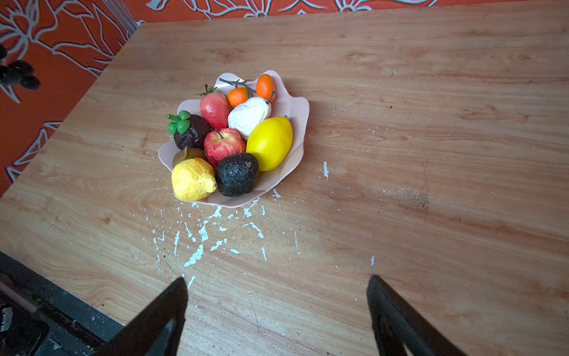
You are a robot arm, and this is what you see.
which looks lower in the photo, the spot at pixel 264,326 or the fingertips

The spot at pixel 264,326.

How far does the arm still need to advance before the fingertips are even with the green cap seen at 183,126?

~24.6cm.

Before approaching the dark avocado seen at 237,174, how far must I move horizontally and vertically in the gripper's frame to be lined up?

Left 4.9cm; down 3.1cm.

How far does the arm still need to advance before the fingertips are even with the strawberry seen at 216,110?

~28.8cm.

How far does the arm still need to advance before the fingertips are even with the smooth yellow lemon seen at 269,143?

~21.5cm.

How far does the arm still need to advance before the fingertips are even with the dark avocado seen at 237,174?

~16.7cm.

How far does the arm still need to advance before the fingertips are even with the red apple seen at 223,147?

~22.6cm.

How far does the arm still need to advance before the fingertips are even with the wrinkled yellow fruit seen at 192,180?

~16.1cm.

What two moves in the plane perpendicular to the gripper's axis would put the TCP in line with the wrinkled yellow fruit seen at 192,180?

Left 10.5cm; down 3.6cm.

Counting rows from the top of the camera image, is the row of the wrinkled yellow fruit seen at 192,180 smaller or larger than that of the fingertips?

Smaller.

